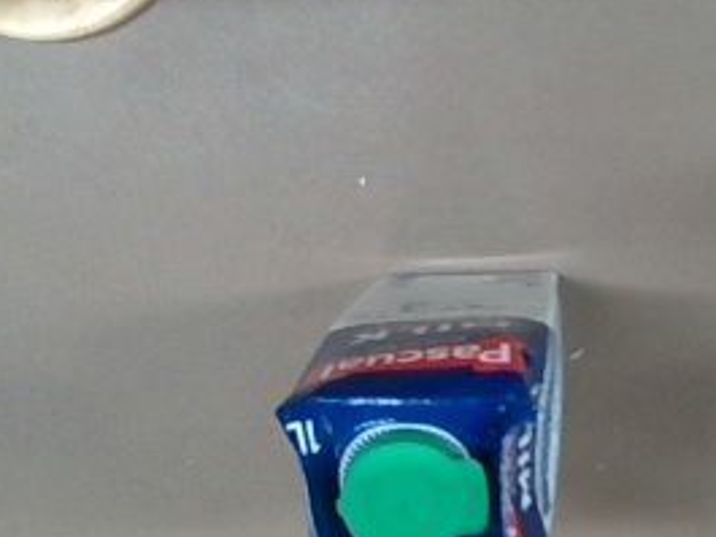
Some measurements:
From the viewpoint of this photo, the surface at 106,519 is 48 cm away.
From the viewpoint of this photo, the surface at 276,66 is 44 cm away.
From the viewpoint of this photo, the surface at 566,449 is 44 cm away.
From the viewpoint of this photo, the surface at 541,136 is 42 cm away.
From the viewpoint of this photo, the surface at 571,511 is 44 cm away.
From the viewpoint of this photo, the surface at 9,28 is 44 cm away.
